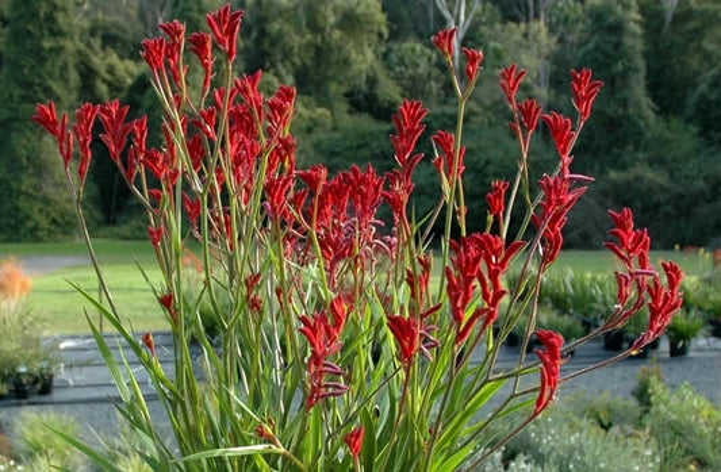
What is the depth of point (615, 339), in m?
9.492
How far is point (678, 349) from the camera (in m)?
9.359
